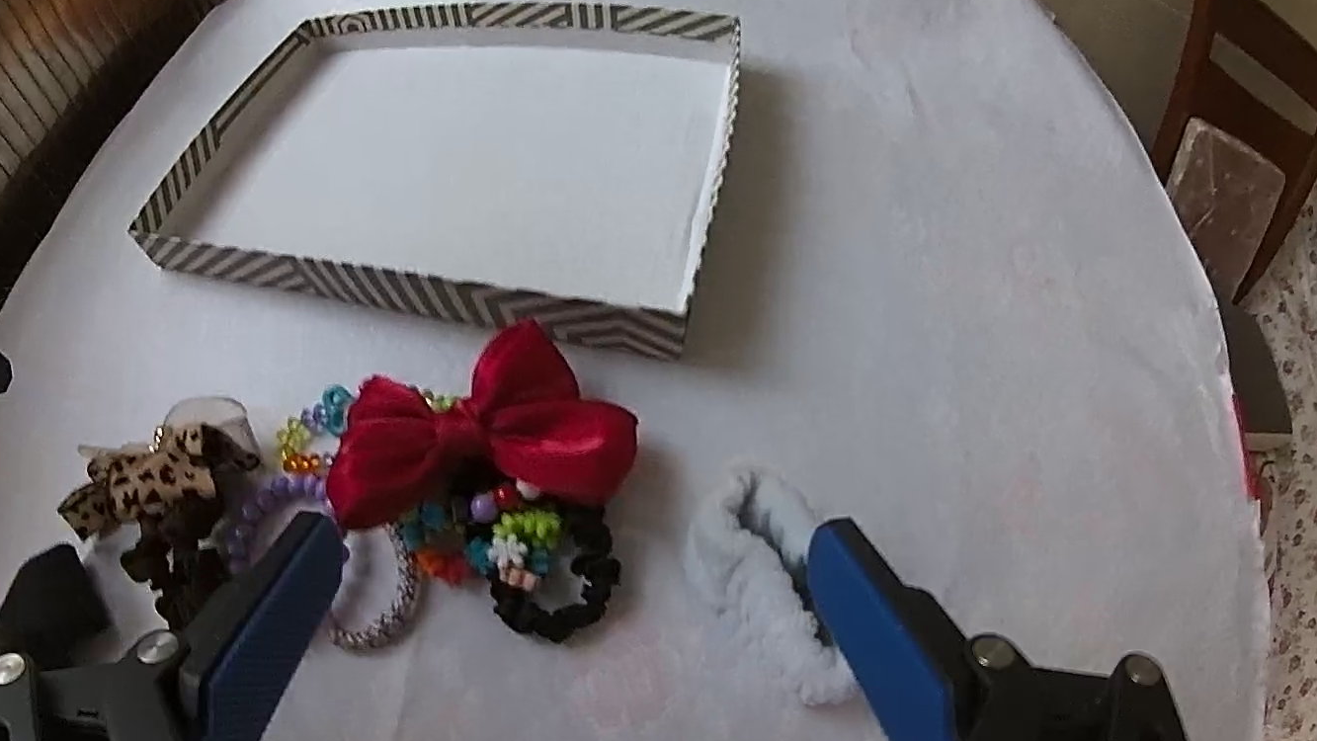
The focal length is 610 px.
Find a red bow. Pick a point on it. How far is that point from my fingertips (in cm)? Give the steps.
Where the fingertips would meet: at (573, 518), depth ≈ 12.9 cm
Red bow: at (527, 419), depth ≈ 21.5 cm
Ahead = object depth − fingertip depth = 21.5 − 12.9 = 8.6 cm
Right of the fingertips ≈ -1.6 cm
Down from the fingertips ≈ -1.2 cm
Total distance = √(ahead² + right² + down²) = √(8.6² + (-1.6)² + (-1.2)²) = 8.8 cm
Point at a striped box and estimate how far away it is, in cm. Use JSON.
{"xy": [653, 334], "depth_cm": 23.0}
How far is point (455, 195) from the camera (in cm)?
31.0
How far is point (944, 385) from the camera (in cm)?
22.6
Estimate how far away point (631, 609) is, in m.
0.199
